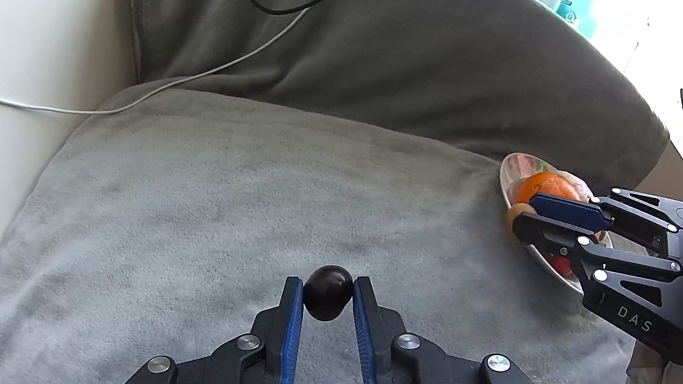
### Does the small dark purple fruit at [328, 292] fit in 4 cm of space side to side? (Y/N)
Y

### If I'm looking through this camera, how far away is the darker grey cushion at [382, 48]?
25.6 cm

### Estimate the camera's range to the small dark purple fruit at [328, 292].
11.0 cm

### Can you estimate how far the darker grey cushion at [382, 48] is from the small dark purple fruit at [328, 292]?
24.4 cm

